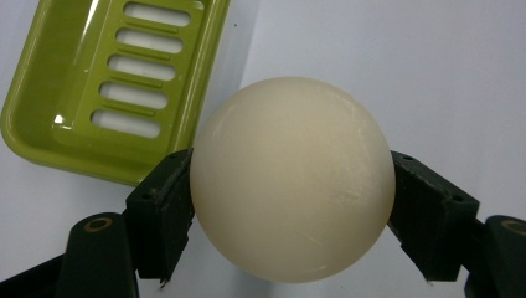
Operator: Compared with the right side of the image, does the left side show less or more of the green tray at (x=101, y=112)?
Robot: More
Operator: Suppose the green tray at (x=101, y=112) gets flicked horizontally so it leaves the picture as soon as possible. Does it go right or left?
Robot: Left
